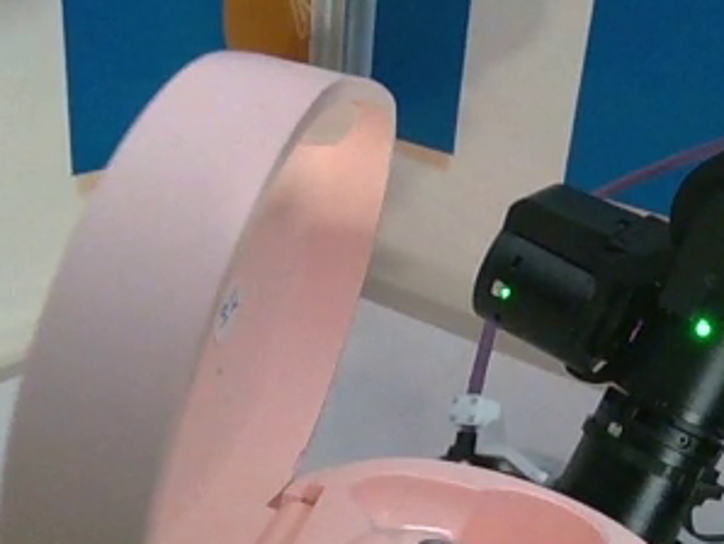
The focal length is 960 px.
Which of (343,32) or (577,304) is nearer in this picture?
(577,304)

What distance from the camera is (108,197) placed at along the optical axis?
0.071 m

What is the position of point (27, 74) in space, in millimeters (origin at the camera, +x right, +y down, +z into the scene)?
(-221, -131, 672)

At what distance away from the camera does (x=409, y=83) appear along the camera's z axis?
871 mm

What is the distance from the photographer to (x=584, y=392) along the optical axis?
72.9 centimetres

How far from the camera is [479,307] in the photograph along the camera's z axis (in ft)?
1.420

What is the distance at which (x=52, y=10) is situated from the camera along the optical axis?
0.672 metres

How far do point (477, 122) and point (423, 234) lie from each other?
0.403ft

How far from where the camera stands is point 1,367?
0.715m

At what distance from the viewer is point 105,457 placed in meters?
0.067

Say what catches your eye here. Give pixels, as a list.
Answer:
- open pink case (200, 399)

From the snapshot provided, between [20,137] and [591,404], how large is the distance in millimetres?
449

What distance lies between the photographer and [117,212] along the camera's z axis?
0.070 meters

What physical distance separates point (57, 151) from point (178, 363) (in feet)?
2.213

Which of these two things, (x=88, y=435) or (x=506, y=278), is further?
(x=506, y=278)

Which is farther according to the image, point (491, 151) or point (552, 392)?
point (491, 151)

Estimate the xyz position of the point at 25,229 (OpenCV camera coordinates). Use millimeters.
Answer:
(-234, -29, 702)
